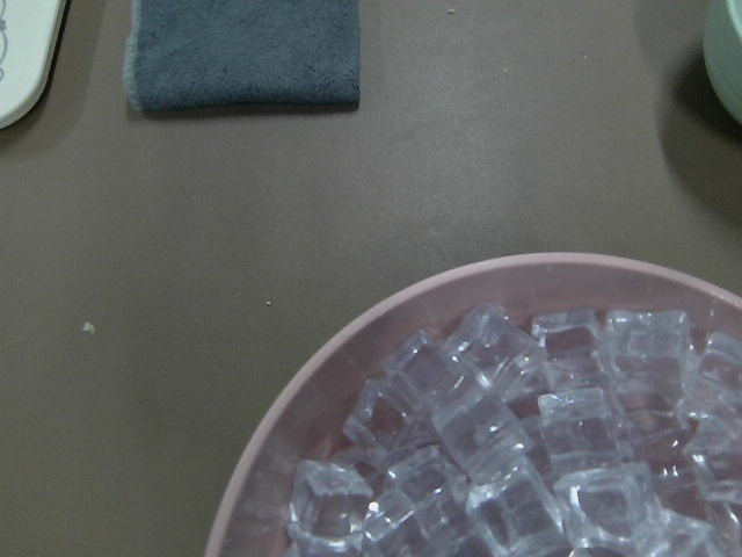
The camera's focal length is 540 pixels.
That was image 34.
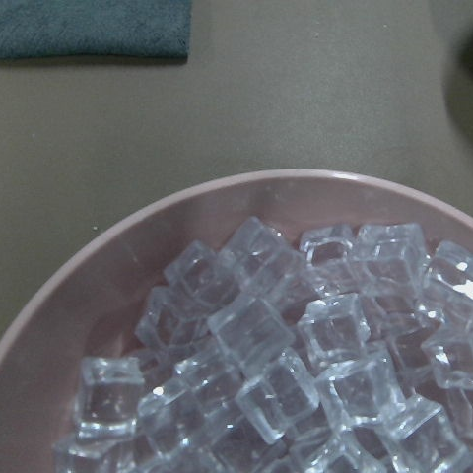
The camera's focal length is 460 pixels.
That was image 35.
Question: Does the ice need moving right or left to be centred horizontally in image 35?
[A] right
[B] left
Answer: [A] right

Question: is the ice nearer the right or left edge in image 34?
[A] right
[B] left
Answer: [A] right

